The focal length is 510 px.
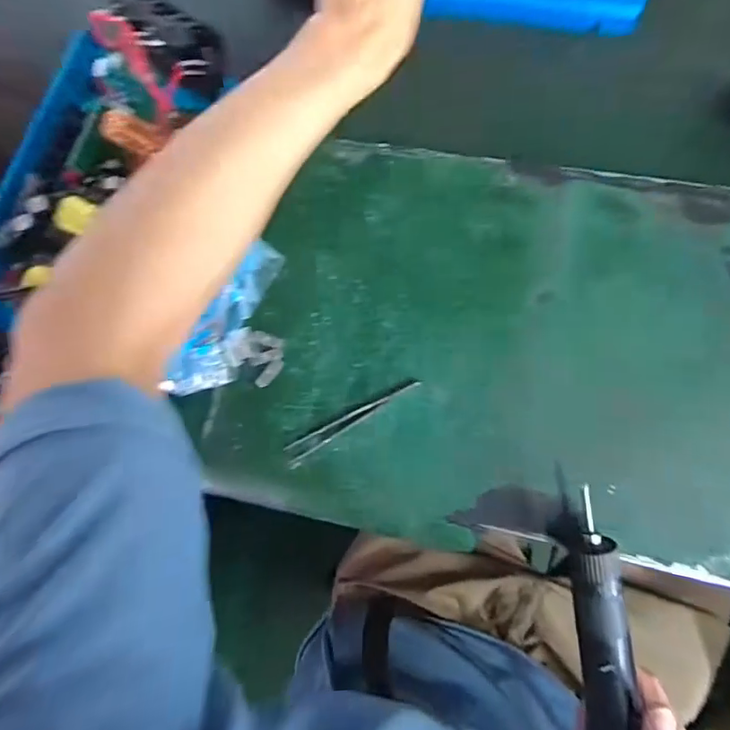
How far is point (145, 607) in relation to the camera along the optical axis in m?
0.189

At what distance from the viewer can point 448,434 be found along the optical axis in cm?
39.4

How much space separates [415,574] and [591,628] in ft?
0.645

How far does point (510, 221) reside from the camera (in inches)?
15.72

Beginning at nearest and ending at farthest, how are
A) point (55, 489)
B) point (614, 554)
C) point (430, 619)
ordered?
point (55, 489)
point (614, 554)
point (430, 619)

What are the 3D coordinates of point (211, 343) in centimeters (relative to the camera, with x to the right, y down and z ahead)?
(-12.9, -1.8, 42.6)

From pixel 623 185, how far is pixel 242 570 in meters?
0.603

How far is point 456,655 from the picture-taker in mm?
460

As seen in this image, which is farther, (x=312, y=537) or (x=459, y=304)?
(x=312, y=537)

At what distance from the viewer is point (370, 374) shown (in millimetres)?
412

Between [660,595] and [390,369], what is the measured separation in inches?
14.80

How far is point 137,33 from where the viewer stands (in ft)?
1.270

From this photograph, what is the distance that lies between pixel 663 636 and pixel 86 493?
547 millimetres

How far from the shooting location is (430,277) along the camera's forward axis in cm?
40.3

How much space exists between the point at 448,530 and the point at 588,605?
107mm

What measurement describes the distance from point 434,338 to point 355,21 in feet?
0.715

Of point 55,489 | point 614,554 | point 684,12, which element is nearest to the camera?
point 55,489

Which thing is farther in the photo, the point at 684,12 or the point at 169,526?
the point at 684,12

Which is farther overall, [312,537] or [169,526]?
[312,537]

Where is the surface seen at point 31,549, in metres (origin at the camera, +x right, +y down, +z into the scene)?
(-0.118, 0.065, 0.180)

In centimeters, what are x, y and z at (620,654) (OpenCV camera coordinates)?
(17.6, 20.0, 35.1)

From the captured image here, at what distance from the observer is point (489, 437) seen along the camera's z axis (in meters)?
0.391

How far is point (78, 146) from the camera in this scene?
0.401 m
